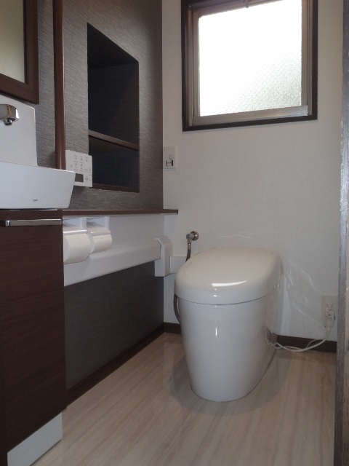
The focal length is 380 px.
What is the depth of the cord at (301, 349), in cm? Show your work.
Edges: (270, 343), (329, 334)
True size ~ 28.9 cm
Apparent size = sqrt((329 - 270)**2 + (343 - 334)**2) = 60 px
Depth = focal length * true size / apparent size = 380 * 28.9 / 60 = 183.0 cm
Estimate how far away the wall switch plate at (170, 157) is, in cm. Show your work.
Edges: (169, 146), (169, 169)
True size ~ 12.3 cm
Apparent size = 169 - 146 = 23 px
Depth = focal length * true size / apparent size = 380 * 12.3 / 23 = 203.2 cm
